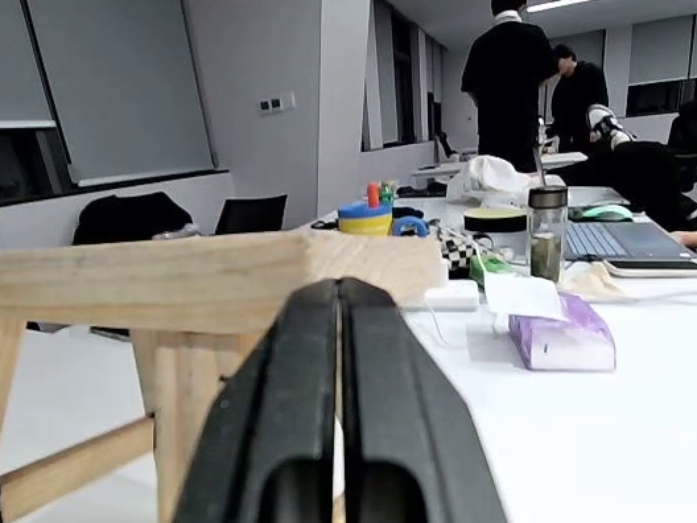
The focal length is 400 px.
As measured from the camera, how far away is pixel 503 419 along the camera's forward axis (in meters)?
0.429

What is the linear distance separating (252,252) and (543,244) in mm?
743

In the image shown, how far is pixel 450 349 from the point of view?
0.586 metres

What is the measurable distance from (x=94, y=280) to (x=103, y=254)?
0.011m

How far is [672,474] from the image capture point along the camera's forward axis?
1.117 ft

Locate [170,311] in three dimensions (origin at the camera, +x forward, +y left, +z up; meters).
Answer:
(0.130, 0.059, -0.017)

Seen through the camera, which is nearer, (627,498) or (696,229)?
(627,498)

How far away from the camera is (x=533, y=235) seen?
0.760 metres

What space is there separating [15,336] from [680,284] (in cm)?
90.2

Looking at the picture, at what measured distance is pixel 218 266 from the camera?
11.9cm

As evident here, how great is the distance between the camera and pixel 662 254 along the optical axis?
85.7 centimetres

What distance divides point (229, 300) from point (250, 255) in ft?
0.055

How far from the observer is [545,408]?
0.438 meters

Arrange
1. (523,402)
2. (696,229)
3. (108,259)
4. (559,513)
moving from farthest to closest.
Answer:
(696,229)
(523,402)
(559,513)
(108,259)

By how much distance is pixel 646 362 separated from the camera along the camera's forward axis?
506 mm

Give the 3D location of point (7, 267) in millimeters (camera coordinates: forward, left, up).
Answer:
(158, 140, -2)

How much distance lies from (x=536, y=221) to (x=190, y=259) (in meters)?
0.742

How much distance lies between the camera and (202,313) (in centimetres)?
12.4

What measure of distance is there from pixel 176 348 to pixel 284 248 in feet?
0.289

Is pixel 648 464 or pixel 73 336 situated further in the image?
pixel 73 336

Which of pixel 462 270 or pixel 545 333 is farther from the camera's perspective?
pixel 462 270

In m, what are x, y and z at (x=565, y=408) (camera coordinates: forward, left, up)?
(0.436, -0.231, -0.158)

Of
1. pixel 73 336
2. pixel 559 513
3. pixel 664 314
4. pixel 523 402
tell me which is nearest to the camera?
pixel 559 513
